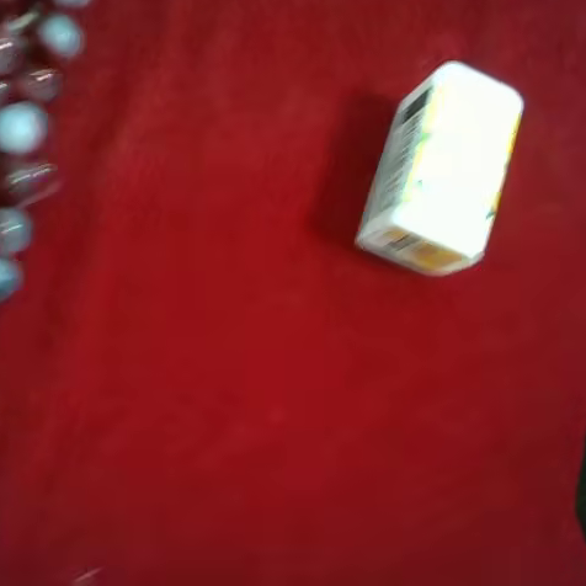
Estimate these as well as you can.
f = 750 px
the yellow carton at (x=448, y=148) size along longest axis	88 mm.
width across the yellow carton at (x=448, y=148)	56 mm.
